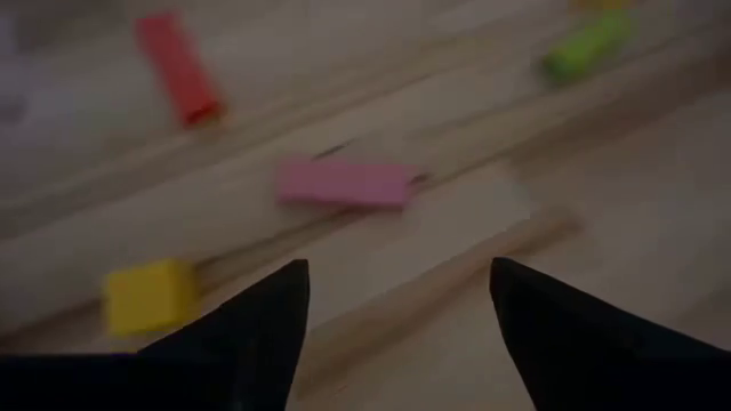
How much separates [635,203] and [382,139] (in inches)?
6.88

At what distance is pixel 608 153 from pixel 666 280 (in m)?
0.089

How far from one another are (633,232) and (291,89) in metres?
0.242

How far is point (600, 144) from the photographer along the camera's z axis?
0.254 metres

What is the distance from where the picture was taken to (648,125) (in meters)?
0.263

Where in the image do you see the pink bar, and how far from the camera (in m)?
[347,183], 0.214 m

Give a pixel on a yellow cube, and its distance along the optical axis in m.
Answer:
(150, 296), 0.172 m

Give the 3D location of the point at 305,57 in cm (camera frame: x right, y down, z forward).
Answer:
(-4.2, -10.2, 24.9)

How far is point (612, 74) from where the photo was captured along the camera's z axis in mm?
272

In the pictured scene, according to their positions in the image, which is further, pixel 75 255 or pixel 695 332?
pixel 695 332

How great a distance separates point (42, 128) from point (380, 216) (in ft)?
0.683

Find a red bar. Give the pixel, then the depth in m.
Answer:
[178, 66], 0.223 m

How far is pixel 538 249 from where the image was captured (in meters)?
0.229

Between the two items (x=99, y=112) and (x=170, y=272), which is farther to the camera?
(x=99, y=112)

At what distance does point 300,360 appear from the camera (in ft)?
0.651

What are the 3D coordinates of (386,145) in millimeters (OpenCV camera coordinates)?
(12, -41, 237)

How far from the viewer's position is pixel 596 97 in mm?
264

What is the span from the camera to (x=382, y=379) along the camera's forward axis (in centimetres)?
20.0

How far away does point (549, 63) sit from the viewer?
258 millimetres

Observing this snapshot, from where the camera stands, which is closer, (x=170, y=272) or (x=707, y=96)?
(x=170, y=272)
